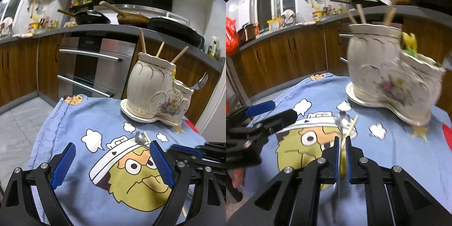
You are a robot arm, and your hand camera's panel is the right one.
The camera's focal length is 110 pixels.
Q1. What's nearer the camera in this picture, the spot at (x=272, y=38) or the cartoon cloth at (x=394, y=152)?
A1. cartoon cloth at (x=394, y=152)

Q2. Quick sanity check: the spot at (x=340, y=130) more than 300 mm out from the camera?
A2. no

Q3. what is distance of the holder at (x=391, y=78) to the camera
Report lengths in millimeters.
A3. 136

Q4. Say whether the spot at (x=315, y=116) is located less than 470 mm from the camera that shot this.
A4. yes

